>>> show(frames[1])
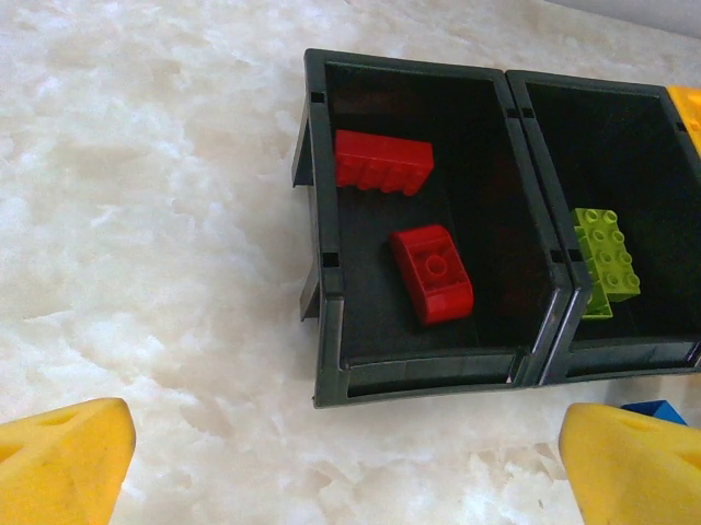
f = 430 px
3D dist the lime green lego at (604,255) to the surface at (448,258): 11 cm
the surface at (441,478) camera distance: 23 cm
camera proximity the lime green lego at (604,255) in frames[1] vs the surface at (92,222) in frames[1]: the surface at (92,222) in frames[1]
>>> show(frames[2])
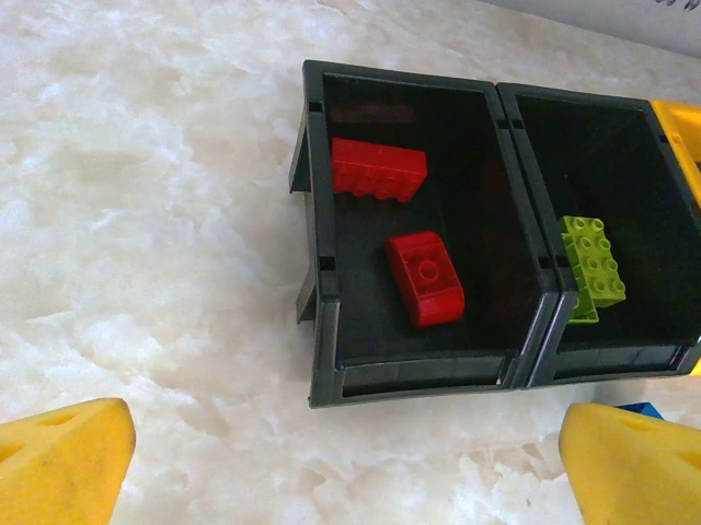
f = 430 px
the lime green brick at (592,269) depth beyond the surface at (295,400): 5 cm
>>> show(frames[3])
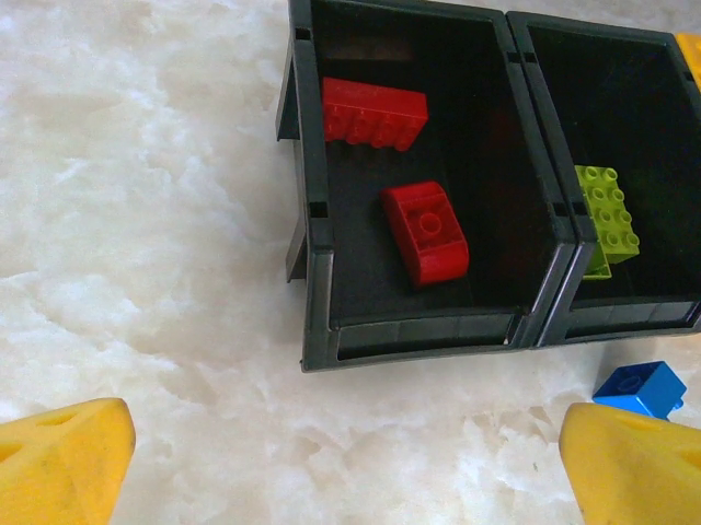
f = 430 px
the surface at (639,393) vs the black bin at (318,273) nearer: the black bin at (318,273)
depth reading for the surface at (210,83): 27 cm
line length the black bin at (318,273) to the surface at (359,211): 10 cm
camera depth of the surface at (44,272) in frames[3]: 21 cm
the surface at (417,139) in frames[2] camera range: 29 cm
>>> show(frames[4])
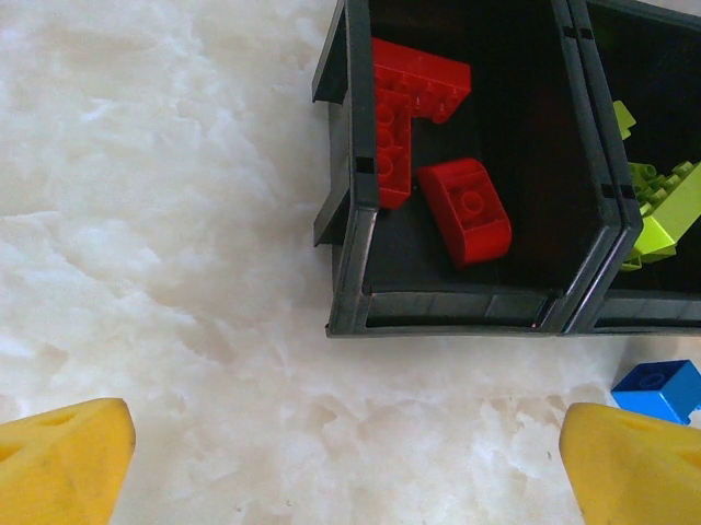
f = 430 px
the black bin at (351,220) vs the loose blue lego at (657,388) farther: the loose blue lego
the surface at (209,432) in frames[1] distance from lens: 22 cm
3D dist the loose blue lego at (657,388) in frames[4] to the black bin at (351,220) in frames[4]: 19 cm
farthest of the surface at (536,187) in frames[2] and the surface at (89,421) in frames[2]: the surface at (536,187) in frames[2]
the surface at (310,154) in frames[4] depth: 25 cm
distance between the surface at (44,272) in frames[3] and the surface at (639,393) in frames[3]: 31 cm
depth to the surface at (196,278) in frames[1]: 25 cm
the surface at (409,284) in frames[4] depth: 19 cm
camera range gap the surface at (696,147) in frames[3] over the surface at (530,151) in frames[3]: 4 cm
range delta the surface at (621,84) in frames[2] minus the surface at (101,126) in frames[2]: 15 cm
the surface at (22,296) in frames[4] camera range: 19 cm
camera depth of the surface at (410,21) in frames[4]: 23 cm
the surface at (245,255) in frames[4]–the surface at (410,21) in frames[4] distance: 15 cm
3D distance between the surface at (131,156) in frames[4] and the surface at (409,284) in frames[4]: 15 cm
